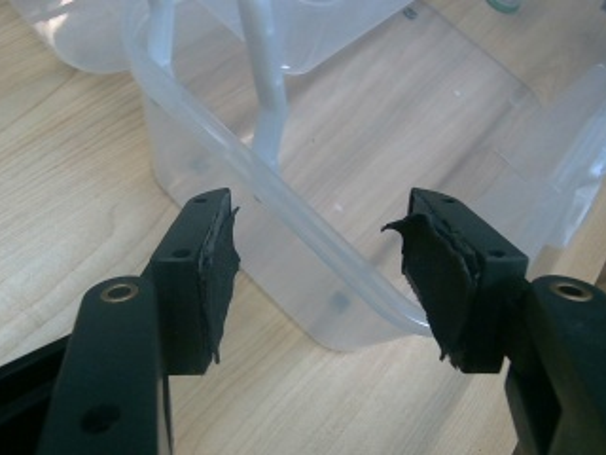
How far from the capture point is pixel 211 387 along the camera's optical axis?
0.207 m

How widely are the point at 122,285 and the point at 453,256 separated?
0.067 m

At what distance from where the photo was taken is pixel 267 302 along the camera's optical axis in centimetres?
23.1

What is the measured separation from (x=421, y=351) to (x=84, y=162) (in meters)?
0.229

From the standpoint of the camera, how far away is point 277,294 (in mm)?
228

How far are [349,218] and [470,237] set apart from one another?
0.179m

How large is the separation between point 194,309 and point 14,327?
0.168 m

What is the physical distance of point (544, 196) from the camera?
0.184 meters

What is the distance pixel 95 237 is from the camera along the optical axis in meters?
0.221

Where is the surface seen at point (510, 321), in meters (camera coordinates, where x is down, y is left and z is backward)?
(0.018, -0.040, -0.081)

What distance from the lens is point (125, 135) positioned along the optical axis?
0.250 m

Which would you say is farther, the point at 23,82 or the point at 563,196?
the point at 23,82

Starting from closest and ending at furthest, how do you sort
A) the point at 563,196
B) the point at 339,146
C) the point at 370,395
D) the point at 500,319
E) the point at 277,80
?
the point at 500,319 → the point at 277,80 → the point at 563,196 → the point at 370,395 → the point at 339,146

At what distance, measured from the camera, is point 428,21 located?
1.222ft

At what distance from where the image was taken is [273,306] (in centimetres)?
23.1

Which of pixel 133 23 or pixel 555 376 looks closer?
pixel 555 376

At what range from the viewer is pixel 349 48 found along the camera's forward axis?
12.99 inches

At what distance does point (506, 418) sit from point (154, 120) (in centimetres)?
25.6

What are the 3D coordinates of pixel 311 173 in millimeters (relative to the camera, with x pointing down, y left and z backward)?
(-36, -5, -272)

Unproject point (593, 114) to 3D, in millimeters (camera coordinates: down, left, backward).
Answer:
(-64, -165, -237)

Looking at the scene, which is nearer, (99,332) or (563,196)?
(99,332)

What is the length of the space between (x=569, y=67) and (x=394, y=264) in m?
0.302

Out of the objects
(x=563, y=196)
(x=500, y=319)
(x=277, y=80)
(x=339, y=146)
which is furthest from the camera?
(x=339, y=146)
